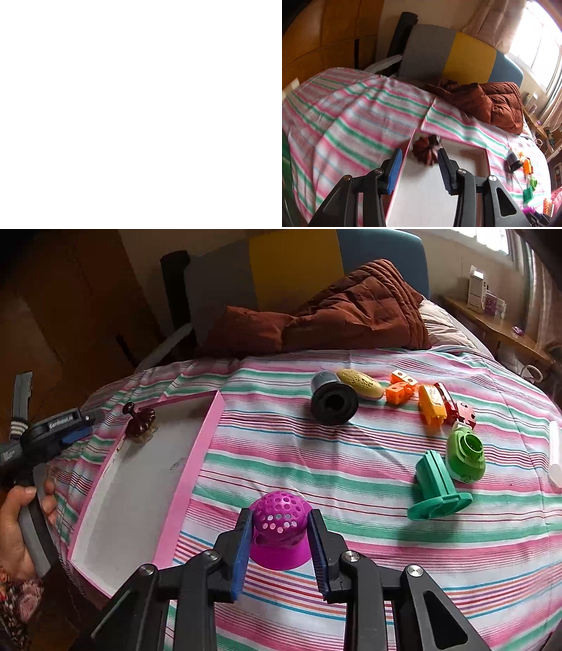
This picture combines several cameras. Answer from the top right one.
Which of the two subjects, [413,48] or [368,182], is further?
[413,48]

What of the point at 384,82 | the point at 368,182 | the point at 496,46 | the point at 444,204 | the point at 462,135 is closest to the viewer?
the point at 368,182

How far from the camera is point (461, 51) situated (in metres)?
0.670

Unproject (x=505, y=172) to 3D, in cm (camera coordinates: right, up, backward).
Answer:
(26.7, -15.7, -22.4)

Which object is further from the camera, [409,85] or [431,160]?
[409,85]

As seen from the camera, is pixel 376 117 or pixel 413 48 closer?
pixel 376 117

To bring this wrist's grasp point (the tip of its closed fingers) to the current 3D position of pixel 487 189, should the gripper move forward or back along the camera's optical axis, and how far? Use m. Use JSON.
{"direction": "back", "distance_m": 0.073}

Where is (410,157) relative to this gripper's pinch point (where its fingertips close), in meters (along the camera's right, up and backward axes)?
(-0.018, -0.037, -0.078)

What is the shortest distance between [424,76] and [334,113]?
2.555ft

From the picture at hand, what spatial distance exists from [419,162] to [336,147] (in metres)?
0.187

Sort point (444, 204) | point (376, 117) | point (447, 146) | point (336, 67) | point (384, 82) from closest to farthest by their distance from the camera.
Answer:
point (444, 204) → point (447, 146) → point (376, 117) → point (384, 82) → point (336, 67)

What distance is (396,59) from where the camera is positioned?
745 millimetres

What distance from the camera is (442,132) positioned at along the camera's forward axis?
0.276m

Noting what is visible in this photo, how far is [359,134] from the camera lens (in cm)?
22.2

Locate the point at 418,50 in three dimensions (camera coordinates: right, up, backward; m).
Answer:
(-0.013, 0.594, -0.752)

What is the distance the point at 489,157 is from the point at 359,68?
4.224 feet

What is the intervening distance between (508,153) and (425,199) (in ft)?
1.105

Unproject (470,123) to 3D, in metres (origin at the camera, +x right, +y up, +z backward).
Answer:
(0.167, -0.006, -0.327)

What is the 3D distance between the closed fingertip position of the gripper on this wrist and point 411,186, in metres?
0.091

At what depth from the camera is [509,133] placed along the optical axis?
0.363 m

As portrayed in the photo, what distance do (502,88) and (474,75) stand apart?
309 millimetres

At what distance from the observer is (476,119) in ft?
1.143

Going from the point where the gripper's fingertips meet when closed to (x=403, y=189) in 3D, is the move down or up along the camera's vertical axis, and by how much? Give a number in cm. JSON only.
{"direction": "down", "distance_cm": 8.5}

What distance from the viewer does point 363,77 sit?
1.284ft

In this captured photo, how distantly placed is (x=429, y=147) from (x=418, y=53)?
0.842 metres

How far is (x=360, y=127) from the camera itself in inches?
9.27

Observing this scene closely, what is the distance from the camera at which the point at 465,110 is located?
0.360 metres
